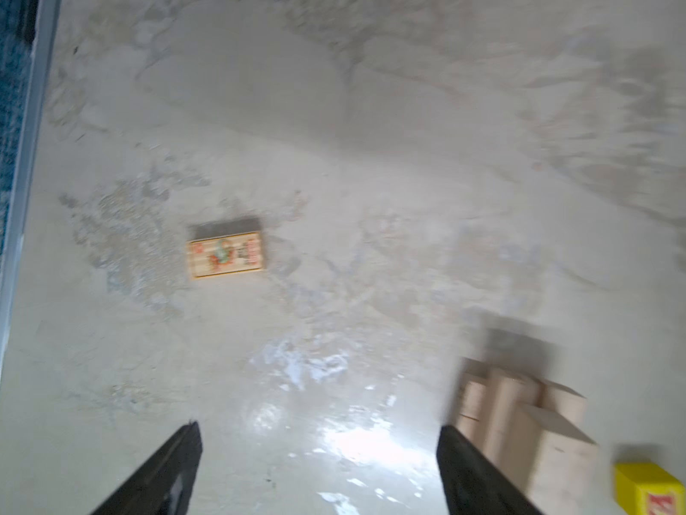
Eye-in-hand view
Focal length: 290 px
Q: Which direction would be a mistaken instruction for sliding from the tan block located at [548, 460] over to the yellow block located at [651, 492] in this image, left or right?
A: left
Q: Which of the yellow block located at [651, 492] or the tan block located at [548, 460] could be slid right, as the camera sees it, without getting any closer to the other?
A: the yellow block
